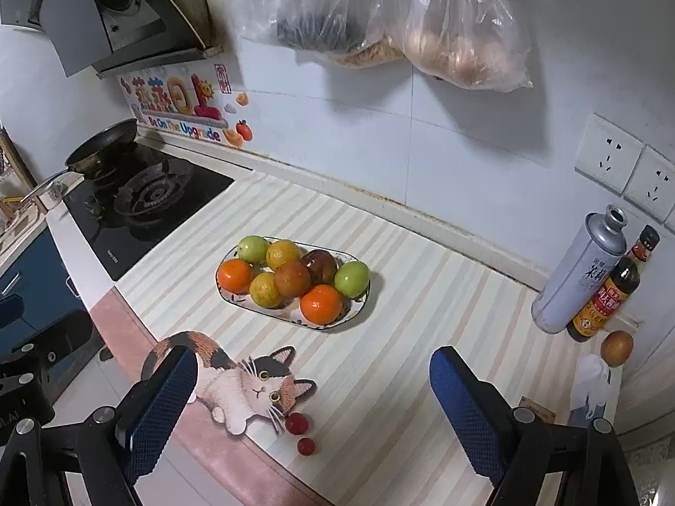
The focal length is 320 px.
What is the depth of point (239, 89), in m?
0.645
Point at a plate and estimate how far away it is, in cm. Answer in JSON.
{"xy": [287, 313], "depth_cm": 51.6}
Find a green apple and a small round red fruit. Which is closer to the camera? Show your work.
Green apple: at (352, 278), depth ~ 48.6 cm
Small round red fruit: at (295, 423), depth ~ 38.9 cm
Compare the depths: 38.9 < 48.6
Closer: small round red fruit
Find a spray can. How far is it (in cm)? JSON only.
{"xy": [556, 310], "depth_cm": 39.1}
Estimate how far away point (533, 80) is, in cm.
27.7
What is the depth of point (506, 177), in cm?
40.9
